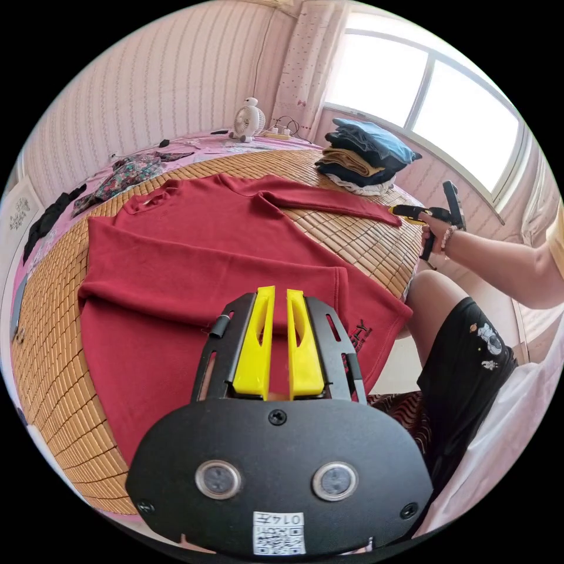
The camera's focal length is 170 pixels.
Operator: Can you tell how far the point at (x=247, y=283) is from the camera? Reply in plain English.
Robot: The z-distance from the camera to the point at (x=247, y=283) is 25.5 cm.
Operator: Compute the depth of the point at (x=145, y=267) in camera coordinates. Reply in plain English.
Robot: The photo places the point at (x=145, y=267) at a depth of 23.7 cm.
Operator: Could you estimate how far the point at (x=306, y=381) is from the camera? Reply in plain English.
Robot: From the viewpoint of this photo, the point at (x=306, y=381) is 6.4 cm away.
Operator: Verify: the point at (x=173, y=173) has smaller depth from the camera than the point at (x=162, y=384). True or false?
Robot: false
Operator: What is the depth value of the point at (x=359, y=180)? Reply in plain English.
Robot: From the lens, the point at (x=359, y=180) is about 50.5 cm away.
